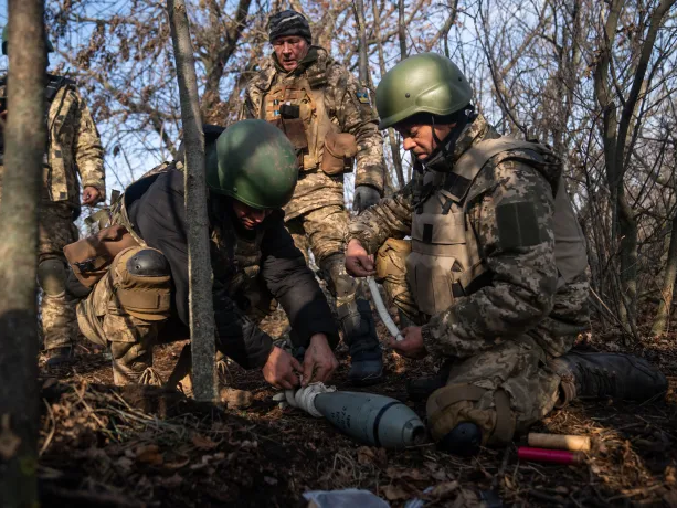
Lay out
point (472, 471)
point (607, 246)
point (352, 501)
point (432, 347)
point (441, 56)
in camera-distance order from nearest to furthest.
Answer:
point (352, 501) → point (472, 471) → point (432, 347) → point (441, 56) → point (607, 246)

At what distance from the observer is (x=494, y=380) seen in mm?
2659

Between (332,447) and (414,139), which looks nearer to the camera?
(332,447)

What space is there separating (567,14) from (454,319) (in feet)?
11.1

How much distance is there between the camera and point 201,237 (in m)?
2.43

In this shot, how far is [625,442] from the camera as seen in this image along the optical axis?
2.35 m

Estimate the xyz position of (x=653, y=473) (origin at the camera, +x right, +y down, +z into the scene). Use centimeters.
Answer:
(114, 79, 219)

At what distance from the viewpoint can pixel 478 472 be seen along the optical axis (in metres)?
2.31

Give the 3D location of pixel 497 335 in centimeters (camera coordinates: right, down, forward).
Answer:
(72, 37, 274)

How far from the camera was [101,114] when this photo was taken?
38.7 ft

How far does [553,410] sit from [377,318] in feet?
15.1

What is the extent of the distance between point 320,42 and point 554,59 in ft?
22.2

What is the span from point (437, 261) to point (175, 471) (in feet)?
5.58

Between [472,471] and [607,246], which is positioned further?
[607,246]

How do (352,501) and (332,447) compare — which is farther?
(332,447)

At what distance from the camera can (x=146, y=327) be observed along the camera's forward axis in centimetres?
345

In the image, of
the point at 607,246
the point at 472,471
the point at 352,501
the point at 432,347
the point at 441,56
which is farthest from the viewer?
the point at 607,246

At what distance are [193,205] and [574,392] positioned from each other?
6.63 feet

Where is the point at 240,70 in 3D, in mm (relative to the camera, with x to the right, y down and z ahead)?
(-1929, -3608, 11843)

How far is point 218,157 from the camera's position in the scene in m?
3.19

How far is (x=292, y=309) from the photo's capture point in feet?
11.5

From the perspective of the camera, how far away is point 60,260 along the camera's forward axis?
5.26 metres

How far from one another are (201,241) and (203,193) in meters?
0.20
